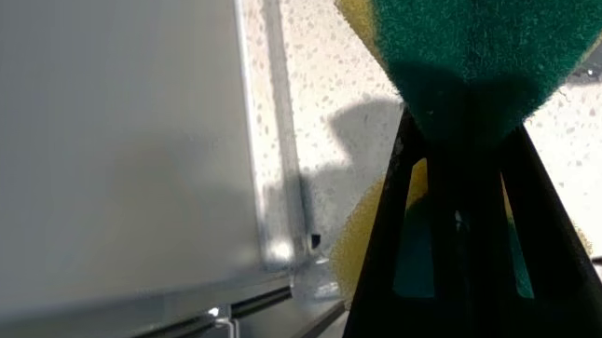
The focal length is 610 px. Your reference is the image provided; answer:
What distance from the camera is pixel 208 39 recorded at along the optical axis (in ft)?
0.915

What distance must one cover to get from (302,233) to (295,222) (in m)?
0.012

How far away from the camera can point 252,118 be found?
31.3cm

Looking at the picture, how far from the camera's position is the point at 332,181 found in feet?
1.132

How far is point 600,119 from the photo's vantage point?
317 mm

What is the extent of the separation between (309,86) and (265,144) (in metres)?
0.061

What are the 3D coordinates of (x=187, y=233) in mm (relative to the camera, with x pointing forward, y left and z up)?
(228, 39, -23)

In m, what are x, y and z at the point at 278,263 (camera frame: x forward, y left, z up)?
(0.303, 0.010, -0.046)

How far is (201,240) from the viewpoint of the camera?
0.237 metres

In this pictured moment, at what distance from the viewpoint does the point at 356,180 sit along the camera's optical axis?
0.342 meters

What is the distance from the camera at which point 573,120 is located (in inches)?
12.60

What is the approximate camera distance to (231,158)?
284 mm

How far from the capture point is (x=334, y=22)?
0.357 m

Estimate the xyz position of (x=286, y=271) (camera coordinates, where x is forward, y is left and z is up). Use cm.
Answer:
(31.4, 0.6, -5.1)
